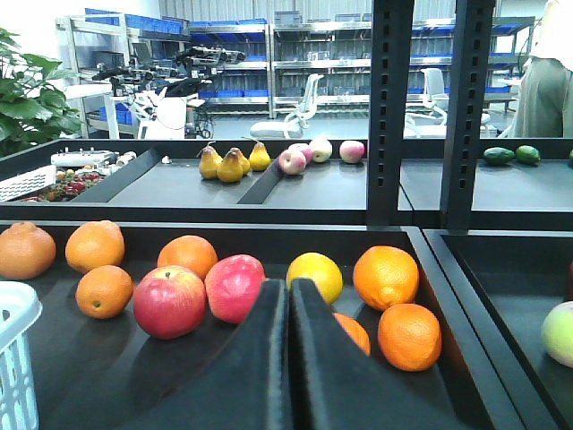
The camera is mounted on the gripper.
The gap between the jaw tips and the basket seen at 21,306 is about 37.2 cm.
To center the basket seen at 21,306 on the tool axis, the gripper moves 23.6 cm left and 16.0 cm down.
